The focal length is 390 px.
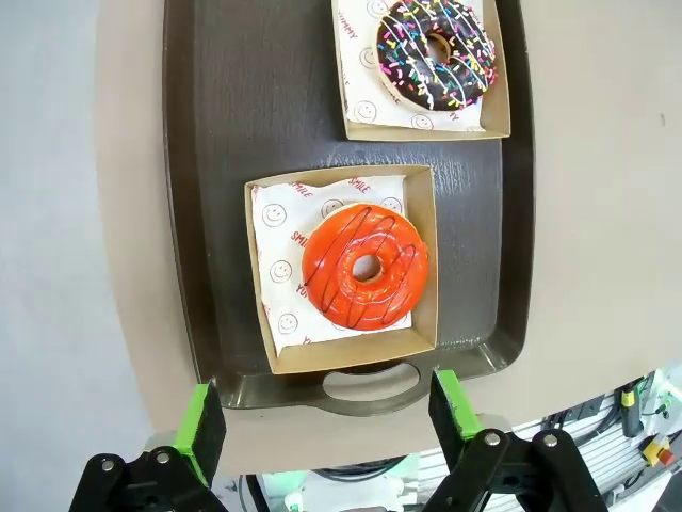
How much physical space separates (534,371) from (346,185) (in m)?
0.291

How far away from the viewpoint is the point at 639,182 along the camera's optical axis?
350 millimetres

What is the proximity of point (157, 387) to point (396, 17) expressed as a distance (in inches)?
14.36

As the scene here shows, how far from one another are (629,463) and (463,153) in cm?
100.0

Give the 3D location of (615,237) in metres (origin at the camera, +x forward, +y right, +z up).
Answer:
(0.358, 0.320, 0.030)

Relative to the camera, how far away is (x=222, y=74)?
0.265 metres

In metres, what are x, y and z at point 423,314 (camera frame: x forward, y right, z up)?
(0.308, 0.073, -0.041)

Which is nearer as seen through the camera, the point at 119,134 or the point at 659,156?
the point at 119,134

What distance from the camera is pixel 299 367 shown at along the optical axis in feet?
0.957

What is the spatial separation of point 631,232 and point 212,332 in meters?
0.466

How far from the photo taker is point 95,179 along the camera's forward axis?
279 millimetres

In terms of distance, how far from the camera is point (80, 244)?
0.965 ft

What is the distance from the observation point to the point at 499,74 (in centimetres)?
25.8

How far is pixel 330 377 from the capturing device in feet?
1.090

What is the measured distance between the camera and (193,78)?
26.1cm

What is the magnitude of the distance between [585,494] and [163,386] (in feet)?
1.112

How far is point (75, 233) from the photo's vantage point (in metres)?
0.290

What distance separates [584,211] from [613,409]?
0.566 meters

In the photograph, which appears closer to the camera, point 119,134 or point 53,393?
point 119,134

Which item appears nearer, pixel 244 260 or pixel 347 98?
pixel 347 98

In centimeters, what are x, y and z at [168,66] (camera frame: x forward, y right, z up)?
(23.8, -12.0, 14.3)
